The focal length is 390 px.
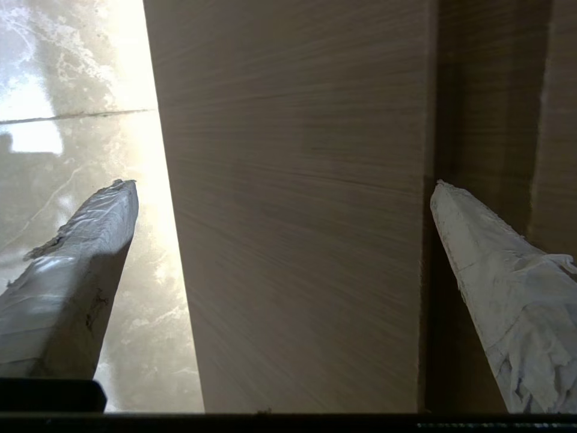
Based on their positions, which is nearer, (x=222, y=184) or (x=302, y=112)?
(x=302, y=112)

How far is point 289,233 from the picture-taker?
0.648 ft

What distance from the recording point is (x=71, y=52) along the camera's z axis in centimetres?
43.3

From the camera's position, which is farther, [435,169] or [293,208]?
[293,208]

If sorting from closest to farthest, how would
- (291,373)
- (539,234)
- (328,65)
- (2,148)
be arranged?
1. (539,234)
2. (328,65)
3. (291,373)
4. (2,148)

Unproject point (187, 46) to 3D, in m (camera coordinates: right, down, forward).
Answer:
(-0.065, -0.109, 0.244)

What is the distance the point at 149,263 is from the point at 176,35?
35.6 cm

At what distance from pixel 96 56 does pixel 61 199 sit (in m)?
0.178

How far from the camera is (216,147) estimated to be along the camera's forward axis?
0.234 meters

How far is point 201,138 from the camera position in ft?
0.822

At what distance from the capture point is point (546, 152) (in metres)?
0.100

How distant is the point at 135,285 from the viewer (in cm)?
52.6

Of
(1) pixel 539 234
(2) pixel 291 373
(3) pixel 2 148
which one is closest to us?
(1) pixel 539 234

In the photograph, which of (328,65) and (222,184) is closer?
(328,65)

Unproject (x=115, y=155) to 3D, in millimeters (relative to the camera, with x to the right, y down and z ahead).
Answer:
(-222, -78, 480)

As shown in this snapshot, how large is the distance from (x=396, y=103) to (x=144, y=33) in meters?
0.449

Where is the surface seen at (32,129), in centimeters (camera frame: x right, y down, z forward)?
(-29.5, -10.0, 42.0)

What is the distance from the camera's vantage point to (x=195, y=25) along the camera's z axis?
0.232 metres

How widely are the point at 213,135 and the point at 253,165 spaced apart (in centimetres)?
4.8

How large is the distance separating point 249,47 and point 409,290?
130 millimetres

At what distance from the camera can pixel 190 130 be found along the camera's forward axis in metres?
0.262

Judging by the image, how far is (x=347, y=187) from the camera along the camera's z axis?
163mm
